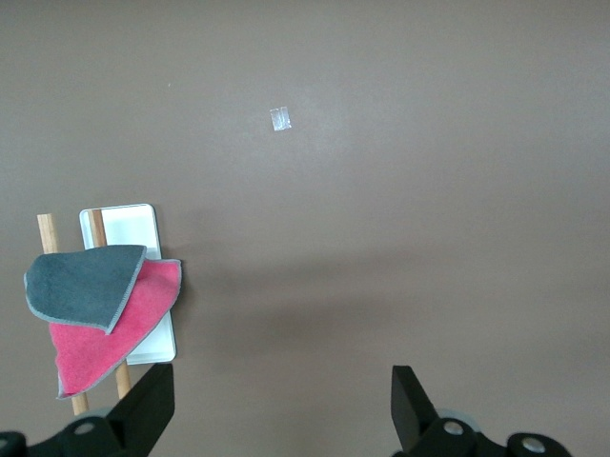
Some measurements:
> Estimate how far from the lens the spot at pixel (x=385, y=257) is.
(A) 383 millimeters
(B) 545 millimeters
B
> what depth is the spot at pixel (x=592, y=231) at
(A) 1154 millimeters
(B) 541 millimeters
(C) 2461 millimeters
B
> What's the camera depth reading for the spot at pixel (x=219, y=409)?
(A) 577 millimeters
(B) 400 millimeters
A
